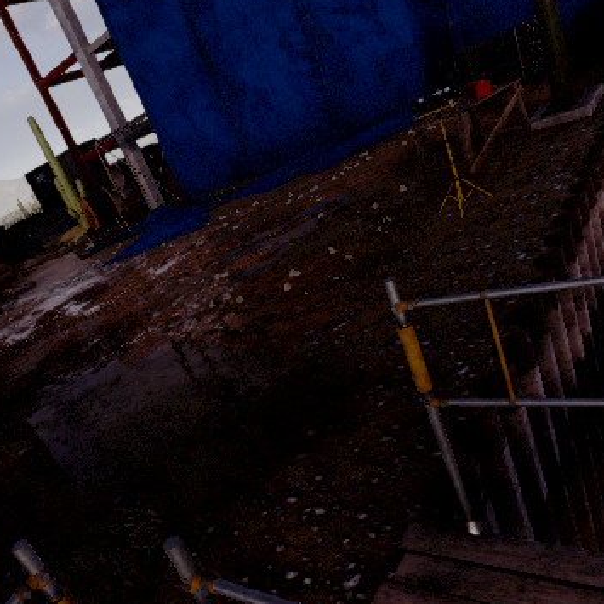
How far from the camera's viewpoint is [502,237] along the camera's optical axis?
6.47 metres

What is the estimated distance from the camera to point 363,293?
20.6 feet

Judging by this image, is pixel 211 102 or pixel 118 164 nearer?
pixel 211 102

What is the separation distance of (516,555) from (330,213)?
8.69 metres

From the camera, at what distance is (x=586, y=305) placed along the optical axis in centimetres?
628

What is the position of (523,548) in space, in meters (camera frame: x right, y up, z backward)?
(1.01, -1.16, -2.60)

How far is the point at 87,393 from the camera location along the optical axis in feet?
22.0

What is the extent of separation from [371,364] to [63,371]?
565 centimetres

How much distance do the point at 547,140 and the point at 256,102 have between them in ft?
42.5

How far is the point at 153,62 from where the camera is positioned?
2137 cm

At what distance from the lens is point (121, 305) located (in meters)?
10.9

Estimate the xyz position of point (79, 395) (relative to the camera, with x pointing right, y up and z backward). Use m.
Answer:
(-2.95, -1.24, -6.77)

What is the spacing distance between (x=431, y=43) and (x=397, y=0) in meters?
1.51

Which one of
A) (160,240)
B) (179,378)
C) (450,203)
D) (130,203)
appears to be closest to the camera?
(179,378)

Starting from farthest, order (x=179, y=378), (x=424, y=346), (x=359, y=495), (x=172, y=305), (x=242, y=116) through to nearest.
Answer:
(x=242, y=116) > (x=172, y=305) > (x=179, y=378) > (x=424, y=346) > (x=359, y=495)

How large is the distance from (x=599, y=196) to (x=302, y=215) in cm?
556

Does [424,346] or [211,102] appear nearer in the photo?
[424,346]

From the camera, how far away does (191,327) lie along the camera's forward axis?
24.9 feet

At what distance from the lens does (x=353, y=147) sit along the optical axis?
55.3ft

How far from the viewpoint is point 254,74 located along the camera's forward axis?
1975 cm

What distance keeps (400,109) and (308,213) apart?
8.19m

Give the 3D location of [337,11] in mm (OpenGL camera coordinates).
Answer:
(897, 8587, -17624)

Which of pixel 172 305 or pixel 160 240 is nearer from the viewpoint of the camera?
pixel 172 305
